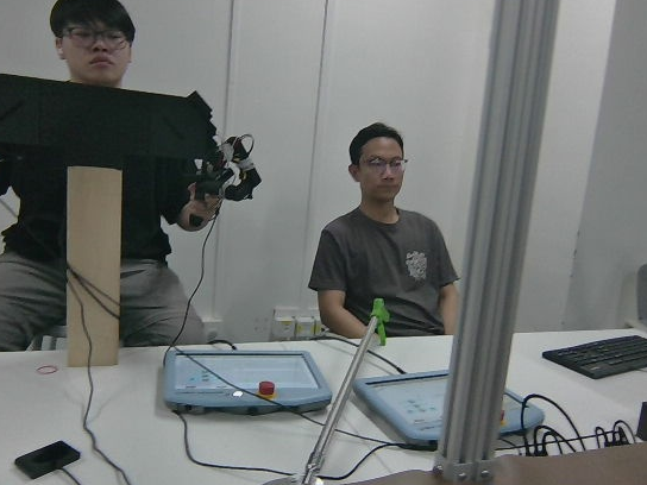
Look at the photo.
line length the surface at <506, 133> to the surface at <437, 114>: 235.0 cm
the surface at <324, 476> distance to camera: 74.6 cm
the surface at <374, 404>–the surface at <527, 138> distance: 55.3 cm
